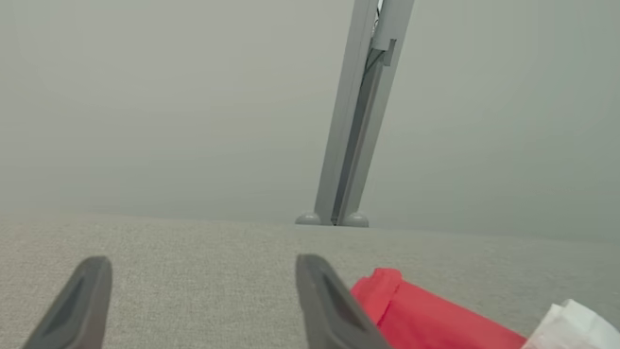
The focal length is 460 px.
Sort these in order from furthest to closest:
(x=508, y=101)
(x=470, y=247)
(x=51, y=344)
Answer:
(x=508, y=101) > (x=470, y=247) > (x=51, y=344)

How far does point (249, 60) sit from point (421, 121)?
0.870 feet

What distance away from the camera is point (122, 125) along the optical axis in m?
0.642

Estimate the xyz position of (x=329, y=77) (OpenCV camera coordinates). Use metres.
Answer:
(0.023, -0.130, 0.673)

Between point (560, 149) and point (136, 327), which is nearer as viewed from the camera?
point (136, 327)

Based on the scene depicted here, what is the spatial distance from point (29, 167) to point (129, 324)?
0.497 metres

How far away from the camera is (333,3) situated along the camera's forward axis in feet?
2.093

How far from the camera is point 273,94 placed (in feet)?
2.188

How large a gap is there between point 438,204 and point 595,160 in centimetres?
23.3

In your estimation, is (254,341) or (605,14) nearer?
(254,341)

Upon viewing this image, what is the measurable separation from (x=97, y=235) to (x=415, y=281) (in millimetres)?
263

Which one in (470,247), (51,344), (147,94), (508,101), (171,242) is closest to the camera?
(51,344)

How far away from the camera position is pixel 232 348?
0.263 m

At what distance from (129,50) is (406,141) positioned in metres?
0.416

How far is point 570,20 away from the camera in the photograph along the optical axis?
70.2 centimetres

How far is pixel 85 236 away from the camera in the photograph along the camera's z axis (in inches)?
14.44

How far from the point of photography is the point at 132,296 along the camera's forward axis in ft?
0.959

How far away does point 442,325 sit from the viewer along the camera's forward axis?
0.862 feet

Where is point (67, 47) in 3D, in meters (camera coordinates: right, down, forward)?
(-0.319, -0.172, 0.591)

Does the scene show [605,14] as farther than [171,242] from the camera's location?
Yes

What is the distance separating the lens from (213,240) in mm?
388

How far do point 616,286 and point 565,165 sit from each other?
0.399 m

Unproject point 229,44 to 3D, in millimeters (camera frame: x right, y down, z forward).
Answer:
(-107, -170, 631)
